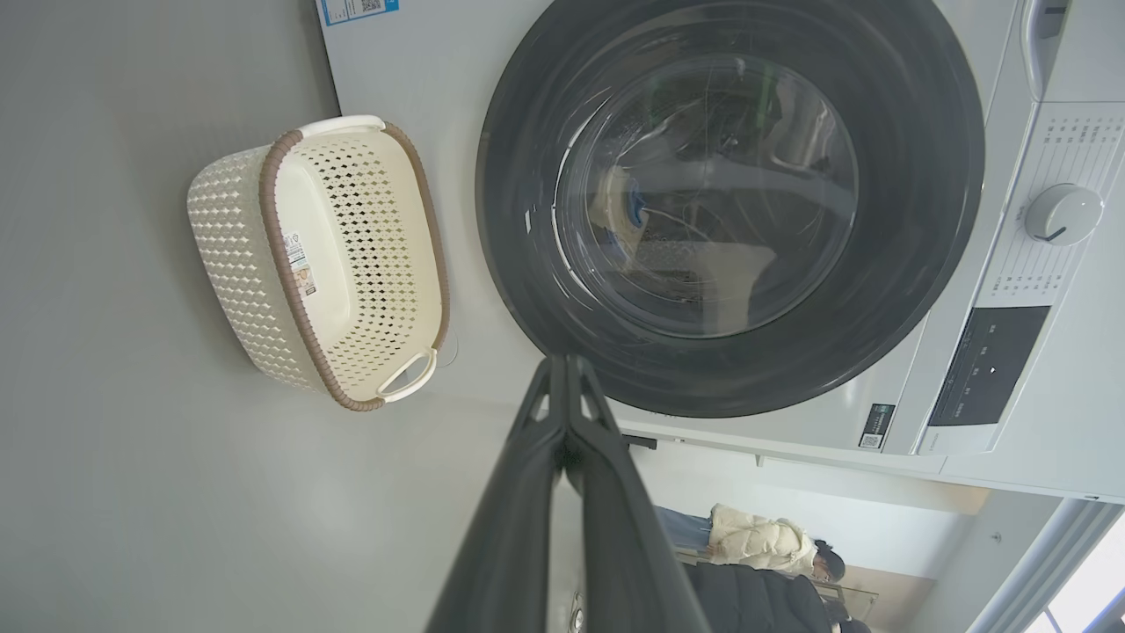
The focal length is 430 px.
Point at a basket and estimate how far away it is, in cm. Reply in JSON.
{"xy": [310, 207], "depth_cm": 52.5}
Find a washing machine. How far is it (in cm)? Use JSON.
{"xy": [771, 190], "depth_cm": 45.8}
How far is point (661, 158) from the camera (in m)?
0.496
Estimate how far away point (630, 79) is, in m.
0.431
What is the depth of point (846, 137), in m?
0.397
